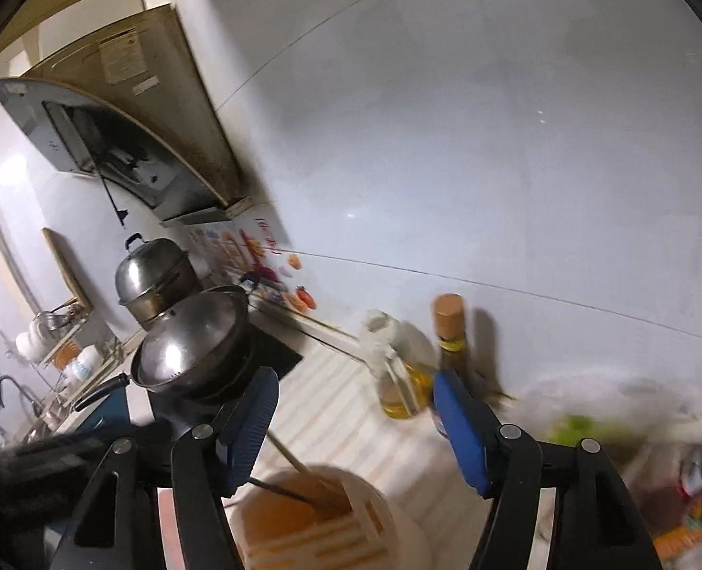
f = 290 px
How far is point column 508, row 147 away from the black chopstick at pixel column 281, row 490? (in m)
0.334 m
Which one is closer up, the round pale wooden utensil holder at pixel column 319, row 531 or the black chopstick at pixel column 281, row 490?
the round pale wooden utensil holder
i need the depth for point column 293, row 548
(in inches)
5.9 in
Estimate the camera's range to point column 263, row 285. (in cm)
77.5 cm
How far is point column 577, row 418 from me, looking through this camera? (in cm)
20.9 cm
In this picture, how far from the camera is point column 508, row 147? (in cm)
18.5 cm
